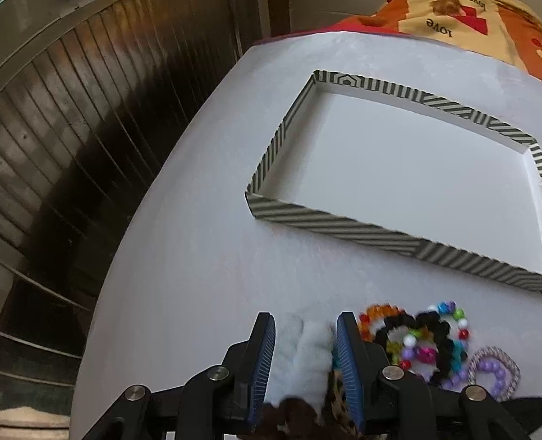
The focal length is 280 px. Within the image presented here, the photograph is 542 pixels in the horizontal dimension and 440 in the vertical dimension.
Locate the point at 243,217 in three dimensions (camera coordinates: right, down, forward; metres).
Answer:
(-0.025, -0.003, 0.258)

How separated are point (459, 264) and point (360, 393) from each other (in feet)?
0.612

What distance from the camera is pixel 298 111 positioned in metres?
0.306

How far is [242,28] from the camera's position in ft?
1.838

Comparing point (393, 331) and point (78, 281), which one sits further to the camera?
point (78, 281)

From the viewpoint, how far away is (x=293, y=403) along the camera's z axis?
122 millimetres

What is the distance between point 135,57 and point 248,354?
16.79 inches

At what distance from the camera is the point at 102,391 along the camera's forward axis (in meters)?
0.182

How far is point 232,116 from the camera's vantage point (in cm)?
34.2

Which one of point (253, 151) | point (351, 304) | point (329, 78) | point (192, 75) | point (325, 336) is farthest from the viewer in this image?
point (192, 75)

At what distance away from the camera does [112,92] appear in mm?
311

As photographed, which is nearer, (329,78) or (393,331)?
(393,331)

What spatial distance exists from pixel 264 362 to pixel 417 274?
17.4cm

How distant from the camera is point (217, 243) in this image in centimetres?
24.6

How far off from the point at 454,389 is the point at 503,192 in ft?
0.762

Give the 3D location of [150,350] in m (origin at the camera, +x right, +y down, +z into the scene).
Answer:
(-0.106, 0.106, 0.200)

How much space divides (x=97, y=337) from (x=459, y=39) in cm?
66.7

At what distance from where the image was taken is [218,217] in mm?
262

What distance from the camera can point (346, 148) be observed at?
0.291m

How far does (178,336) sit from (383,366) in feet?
0.591

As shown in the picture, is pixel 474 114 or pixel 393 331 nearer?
pixel 393 331

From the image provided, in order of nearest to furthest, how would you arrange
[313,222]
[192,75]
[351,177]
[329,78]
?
[313,222], [351,177], [329,78], [192,75]

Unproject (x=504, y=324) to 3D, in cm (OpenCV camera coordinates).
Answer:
(20.6, 8.9, 16.7)
